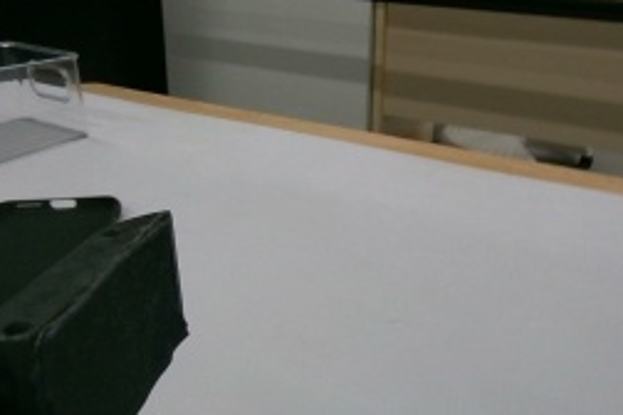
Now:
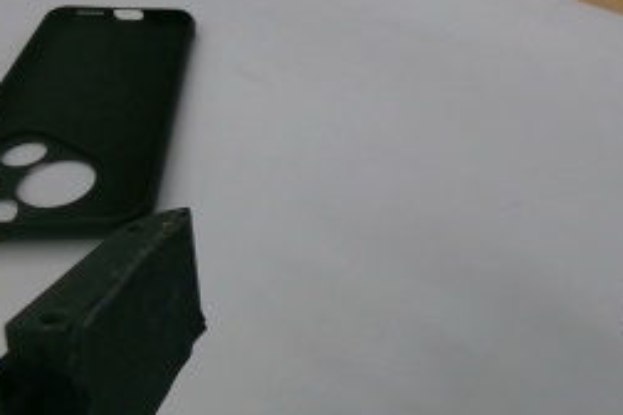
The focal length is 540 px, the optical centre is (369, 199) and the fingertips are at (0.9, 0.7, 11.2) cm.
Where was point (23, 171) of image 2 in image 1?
out of view
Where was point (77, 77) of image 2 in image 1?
[8, 255]
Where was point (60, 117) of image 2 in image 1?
out of view
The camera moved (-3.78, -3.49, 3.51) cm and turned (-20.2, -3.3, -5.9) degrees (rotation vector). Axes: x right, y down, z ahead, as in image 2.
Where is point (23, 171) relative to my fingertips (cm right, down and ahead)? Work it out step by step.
Match in image 1: out of view, so can't triangulate
Estimated depth ≈ 21.7 cm
Right of the camera ≈ -14.1 cm
Down from the camera ≈ -1.1 cm
From the fingertips = (right, down, depth) - fingertips = (-14.1, -1.1, 21.7) - (0.9, 0.7, 11.2) = (-15.0, -1.8, 10.5) cm
Between the fingers? no
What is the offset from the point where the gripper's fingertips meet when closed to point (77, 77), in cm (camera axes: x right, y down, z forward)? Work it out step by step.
Match in image 1: (8, 255)
Lens distortion: small
Without the rotation = (8, 255) rotated by (20.2, 3.3, 5.9) degrees = (45, 27)
Parallax in y = 27 - 77 = -50 px
Pixels from centre = 27 - 199 = -172 px
Depth = (focal length × move down - pixels from centre × move ahead) / parallax = (540 × (-3.49) - (-172) × 3.51) / (-50) = (-1884.6 - (-603.72)) / (-50) = -1280.88 / (-50) = 25.6 cm
Right of the camera ≈ -14.0 cm
Down from the camera ≈ -5.8 cm
From the fingertips = (right, down, depth) - fingertips = (-14.0, -5.8, 25.6) - (0.9, 0.7, 11.2) = (-14.9, -6.5, 14.4) cm
Between the fingers? no
